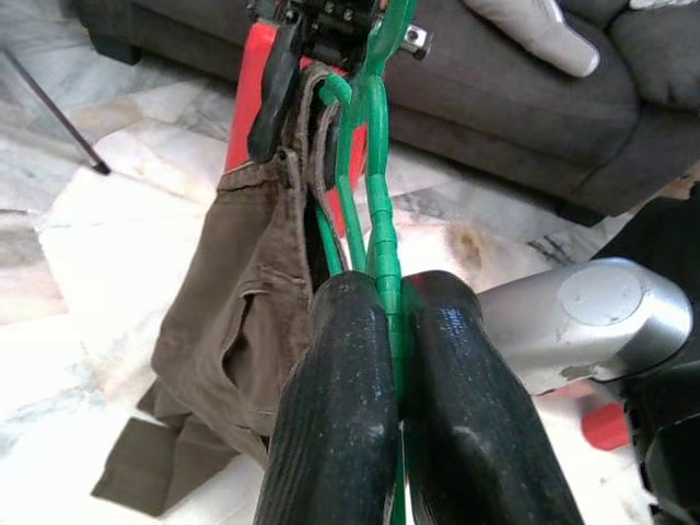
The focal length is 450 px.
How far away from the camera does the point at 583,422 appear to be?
96.7 cm

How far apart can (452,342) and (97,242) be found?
106.2 centimetres

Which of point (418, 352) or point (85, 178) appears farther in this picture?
point (85, 178)

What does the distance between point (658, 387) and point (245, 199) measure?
11.02 inches

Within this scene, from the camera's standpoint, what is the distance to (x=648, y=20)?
45.84 inches

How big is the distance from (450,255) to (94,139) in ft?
3.231

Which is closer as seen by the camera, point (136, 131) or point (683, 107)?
point (683, 107)

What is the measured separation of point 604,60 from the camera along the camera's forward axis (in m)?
1.103

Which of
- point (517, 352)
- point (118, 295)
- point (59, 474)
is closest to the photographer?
point (517, 352)

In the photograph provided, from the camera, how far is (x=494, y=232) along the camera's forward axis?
130.4 cm

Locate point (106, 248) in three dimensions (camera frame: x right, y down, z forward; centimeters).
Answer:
(-53.9, -2.8, 95.5)

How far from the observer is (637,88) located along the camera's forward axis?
108.0 cm

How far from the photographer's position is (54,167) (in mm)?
1040

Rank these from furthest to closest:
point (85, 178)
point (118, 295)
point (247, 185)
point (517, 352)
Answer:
point (85, 178), point (118, 295), point (517, 352), point (247, 185)

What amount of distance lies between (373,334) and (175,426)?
83.1 cm

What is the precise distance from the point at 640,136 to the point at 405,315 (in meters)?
1.317

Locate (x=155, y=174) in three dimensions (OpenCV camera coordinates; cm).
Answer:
(-50.9, -22.5, 112.8)

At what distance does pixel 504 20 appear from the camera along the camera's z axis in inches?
40.15

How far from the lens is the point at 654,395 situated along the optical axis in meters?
0.268

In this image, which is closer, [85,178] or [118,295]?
[118,295]

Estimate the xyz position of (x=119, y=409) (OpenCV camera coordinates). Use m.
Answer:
(-0.412, 0.261, 0.770)

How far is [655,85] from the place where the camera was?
103.4cm
